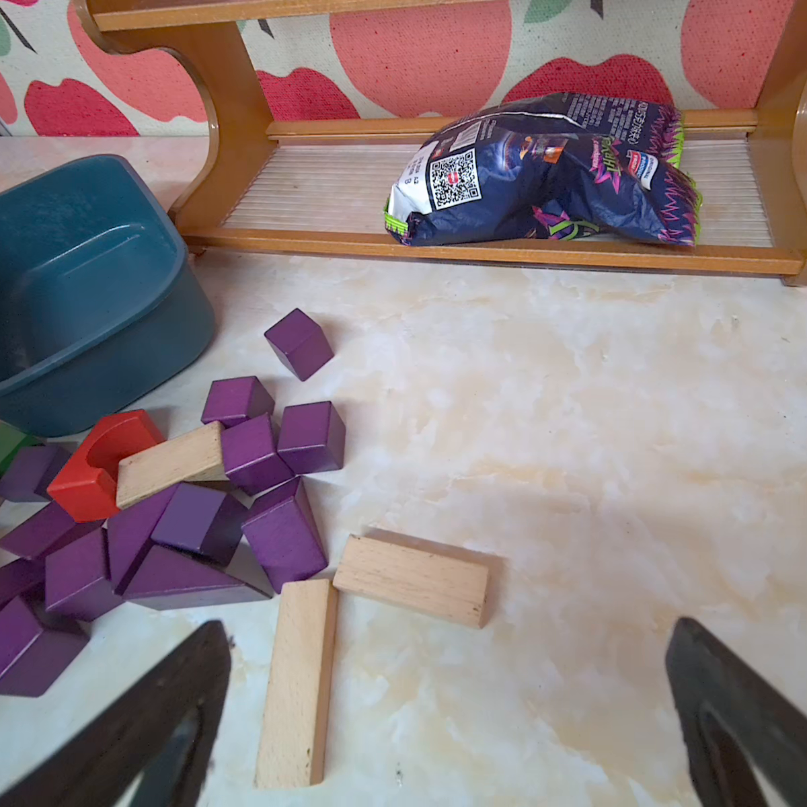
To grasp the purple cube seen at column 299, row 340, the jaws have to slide left.
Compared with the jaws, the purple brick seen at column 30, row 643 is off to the left.
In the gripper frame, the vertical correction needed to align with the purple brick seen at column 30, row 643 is 11.0 cm down.
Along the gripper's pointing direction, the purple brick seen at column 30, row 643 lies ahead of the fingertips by 7.9 cm.
